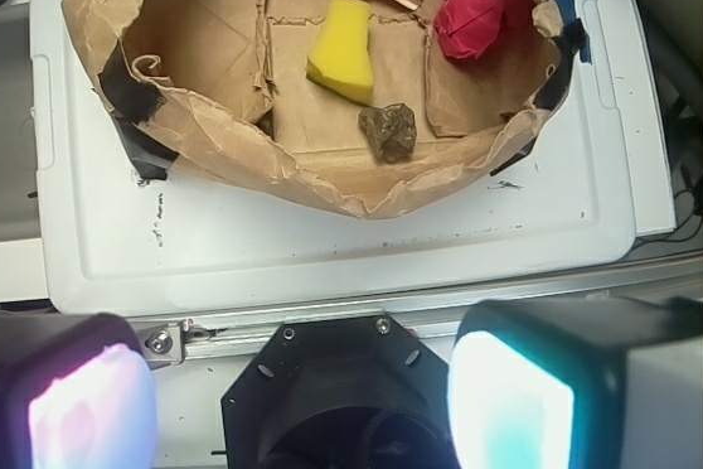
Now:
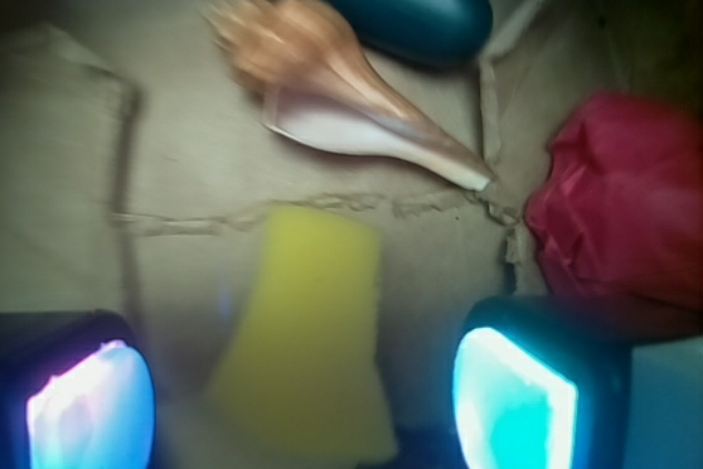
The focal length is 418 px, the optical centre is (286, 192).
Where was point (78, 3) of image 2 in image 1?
out of view
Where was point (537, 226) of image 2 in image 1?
[437, 23]
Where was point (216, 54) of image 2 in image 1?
out of view
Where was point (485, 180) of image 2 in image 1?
[416, 6]
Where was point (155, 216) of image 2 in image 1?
[279, 16]
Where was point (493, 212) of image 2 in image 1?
[420, 21]
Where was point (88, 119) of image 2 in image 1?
out of view
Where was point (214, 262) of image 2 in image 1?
[303, 36]
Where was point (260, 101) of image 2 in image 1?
out of view
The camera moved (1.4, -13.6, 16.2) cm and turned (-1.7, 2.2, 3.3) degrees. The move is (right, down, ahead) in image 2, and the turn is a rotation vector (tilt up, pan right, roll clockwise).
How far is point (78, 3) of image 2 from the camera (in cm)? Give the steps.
Match in image 1: out of view, so can't triangulate
Depth ≈ 12.0 cm
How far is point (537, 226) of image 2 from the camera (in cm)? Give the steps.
Match in image 1: (437, 23)
Lens distortion: too large to triangulate
Depth ≈ 11.1 cm
